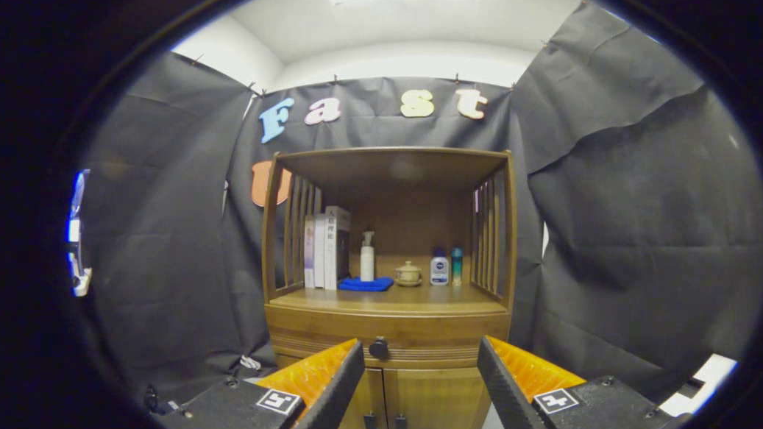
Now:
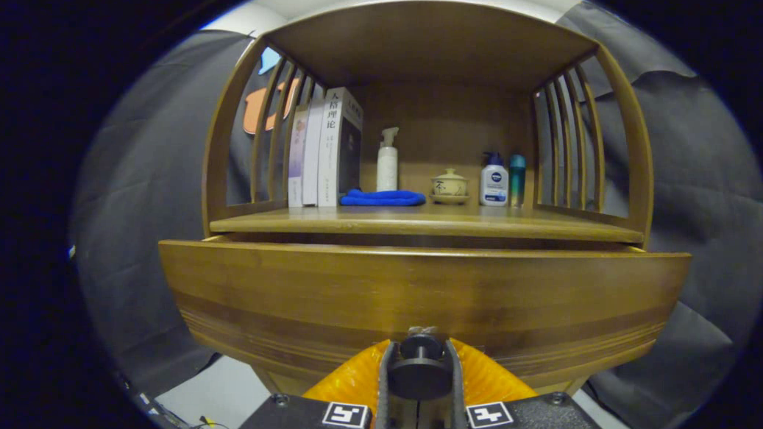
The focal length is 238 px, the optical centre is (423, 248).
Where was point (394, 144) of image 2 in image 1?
[372, 244]
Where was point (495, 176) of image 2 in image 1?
[439, 265]
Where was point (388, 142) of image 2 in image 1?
[367, 242]
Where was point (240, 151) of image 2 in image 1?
[249, 219]
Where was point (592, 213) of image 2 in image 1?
[492, 293]
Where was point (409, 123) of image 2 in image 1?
[382, 224]
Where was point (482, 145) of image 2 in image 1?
[432, 240]
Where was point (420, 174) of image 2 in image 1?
[389, 263]
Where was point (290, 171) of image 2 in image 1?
[305, 263]
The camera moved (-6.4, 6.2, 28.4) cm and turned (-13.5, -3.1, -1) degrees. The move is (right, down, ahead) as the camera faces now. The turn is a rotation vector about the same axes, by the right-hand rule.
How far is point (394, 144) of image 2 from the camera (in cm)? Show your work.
In image 1: (372, 244)
Lens distortion: too large to triangulate
Depth ≈ 51.7 cm
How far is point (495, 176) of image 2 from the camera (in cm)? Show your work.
In image 1: (439, 265)
Lens distortion: too large to triangulate
Depth ≈ 48.5 cm
